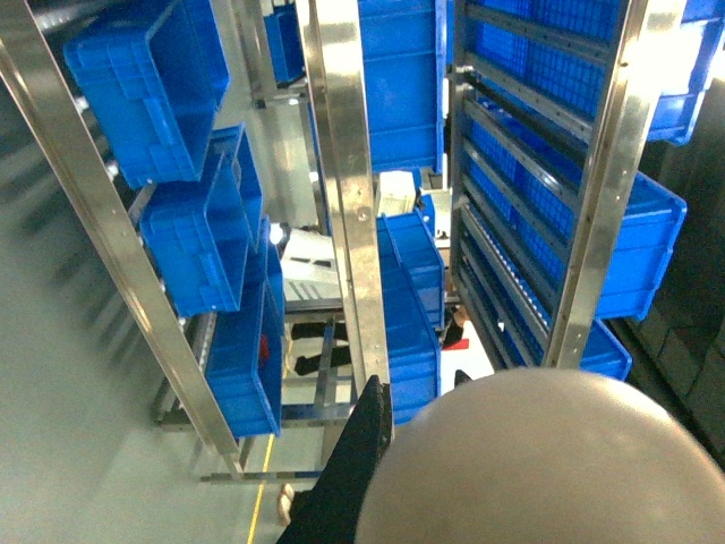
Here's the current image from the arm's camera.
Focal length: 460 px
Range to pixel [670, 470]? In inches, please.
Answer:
2.6 inches
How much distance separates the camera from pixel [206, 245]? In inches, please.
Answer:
44.5 inches
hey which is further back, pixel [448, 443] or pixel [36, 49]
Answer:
pixel [36, 49]
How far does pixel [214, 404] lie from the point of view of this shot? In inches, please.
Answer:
55.2 inches
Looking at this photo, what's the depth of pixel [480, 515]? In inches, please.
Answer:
2.6 inches
